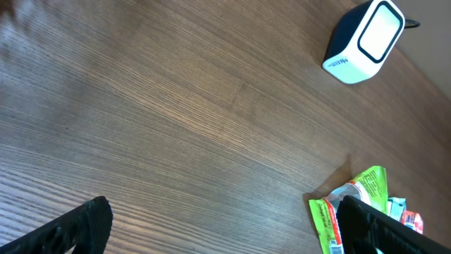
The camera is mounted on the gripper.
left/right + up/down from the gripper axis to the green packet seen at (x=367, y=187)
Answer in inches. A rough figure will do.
right 10 / down 8
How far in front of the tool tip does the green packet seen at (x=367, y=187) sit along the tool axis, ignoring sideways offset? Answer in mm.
259
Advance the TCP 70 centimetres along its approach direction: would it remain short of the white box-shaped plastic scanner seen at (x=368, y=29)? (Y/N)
N.
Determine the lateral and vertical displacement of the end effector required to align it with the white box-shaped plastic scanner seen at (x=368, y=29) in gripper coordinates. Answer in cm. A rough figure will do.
right 23 / up 5
